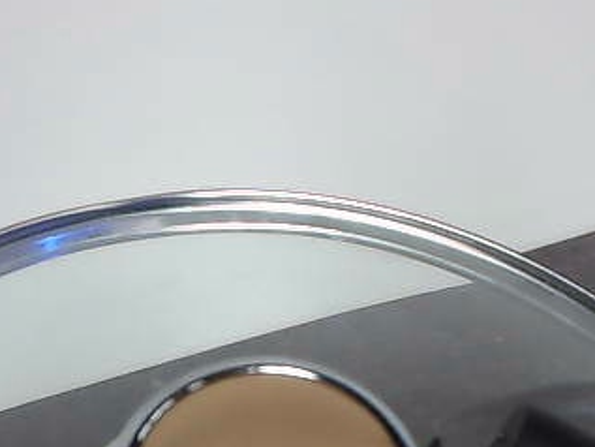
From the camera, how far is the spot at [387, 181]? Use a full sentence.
In camera coordinates, the spot at [387, 181] has a depth of 90.0cm.
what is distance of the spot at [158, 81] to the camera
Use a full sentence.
Seen from the camera, the spot at [158, 81] lies at a depth of 77.7cm.
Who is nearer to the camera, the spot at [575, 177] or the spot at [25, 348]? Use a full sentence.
Of the spot at [575, 177] and the spot at [25, 348], the one in front from the camera's view is the spot at [25, 348].
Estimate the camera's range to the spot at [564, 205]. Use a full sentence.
The distance between the lens and the spot at [564, 205] is 100.5cm.
